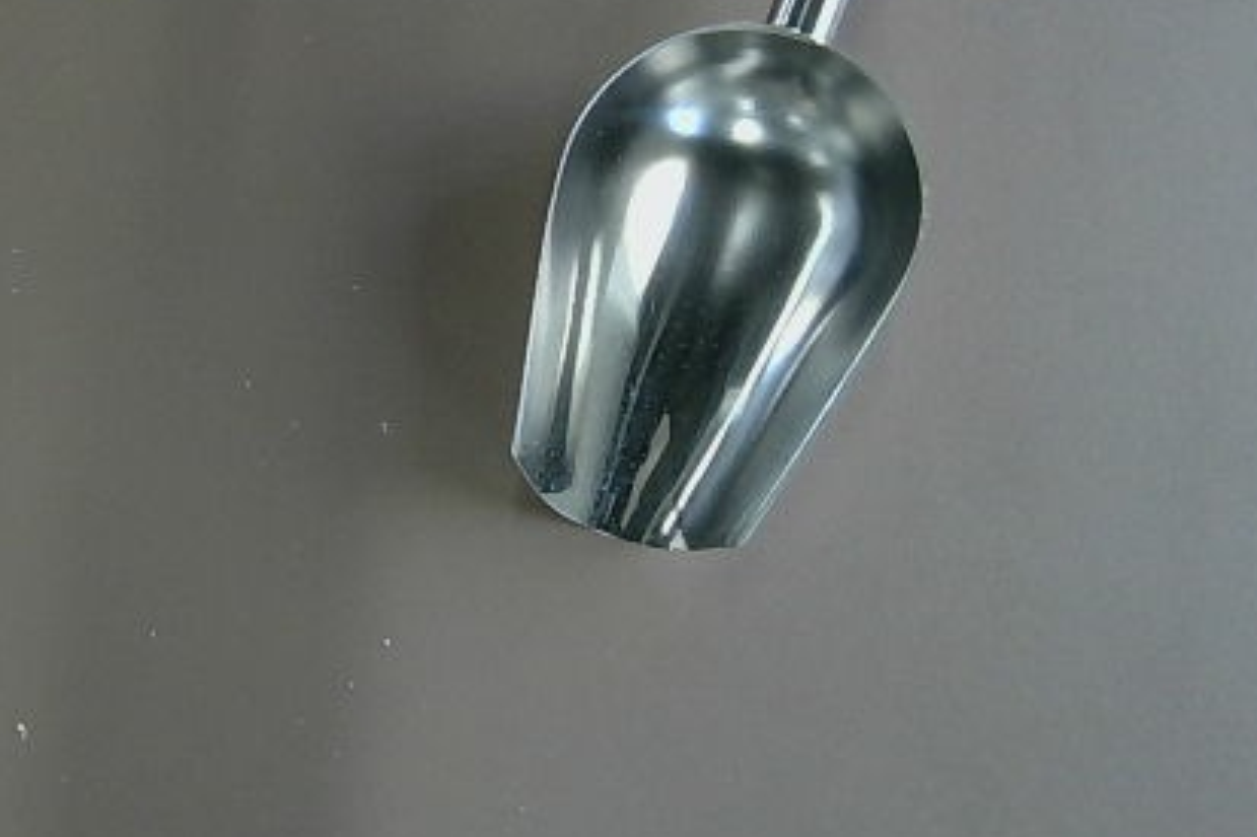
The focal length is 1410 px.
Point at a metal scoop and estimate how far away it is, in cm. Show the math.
Location: (735, 214)
Opposite edges: (647, 52), (919, 188)
Size in the image = sqrt((919 - 647)^2 + (188 - 52)^2) = 304 px
Actual size: about 8.2 cm
Depth = focal length * actual size / size in the image = 1410 * 8.2 / 304 = 38.0 cm
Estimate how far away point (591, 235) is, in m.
0.396
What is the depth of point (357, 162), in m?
0.430
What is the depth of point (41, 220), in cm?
43.6
